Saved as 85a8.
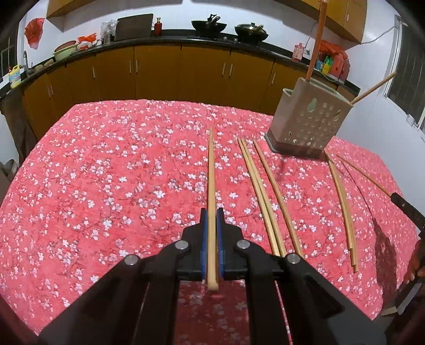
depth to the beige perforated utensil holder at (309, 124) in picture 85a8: 23.5 centimetres.
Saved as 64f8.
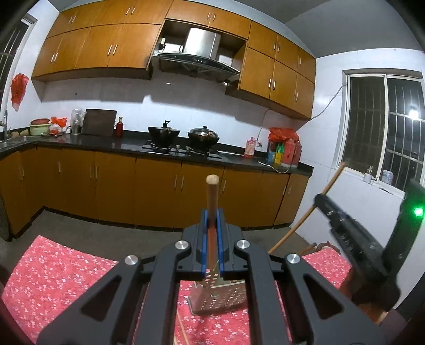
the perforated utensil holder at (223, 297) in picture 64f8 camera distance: 25.5 centimetres.
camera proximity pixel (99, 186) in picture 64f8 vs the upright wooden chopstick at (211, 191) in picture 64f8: The upright wooden chopstick at (211, 191) in picture 64f8.
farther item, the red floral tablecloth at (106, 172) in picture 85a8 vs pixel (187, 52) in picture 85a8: Pixel (187, 52) in picture 85a8.
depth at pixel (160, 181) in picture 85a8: 20.0 centimetres.
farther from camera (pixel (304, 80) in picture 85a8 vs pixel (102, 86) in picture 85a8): Pixel (102, 86) in picture 85a8.
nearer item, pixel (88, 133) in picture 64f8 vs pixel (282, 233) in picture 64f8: Pixel (88, 133) in picture 64f8.
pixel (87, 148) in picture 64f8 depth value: 104.7 centimetres.
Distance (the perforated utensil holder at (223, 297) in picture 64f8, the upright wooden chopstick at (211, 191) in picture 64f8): 28.4 centimetres.
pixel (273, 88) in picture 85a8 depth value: 123.9 centimetres.
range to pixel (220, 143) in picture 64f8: 195.0 centimetres.
